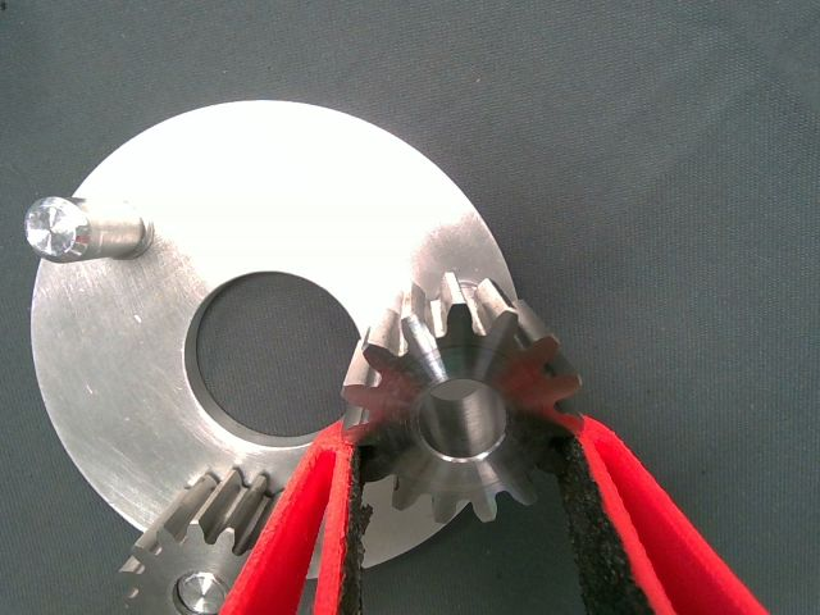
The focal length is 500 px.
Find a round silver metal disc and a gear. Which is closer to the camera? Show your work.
Round silver metal disc: at (303, 191), depth ≈ 12.5 cm
Gear: at (477, 374), depth ≈ 7.8 cm
Depths: 7.8 < 12.5
Answer: gear
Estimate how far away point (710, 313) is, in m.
0.136
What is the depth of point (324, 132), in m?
0.123
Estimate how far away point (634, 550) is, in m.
0.062
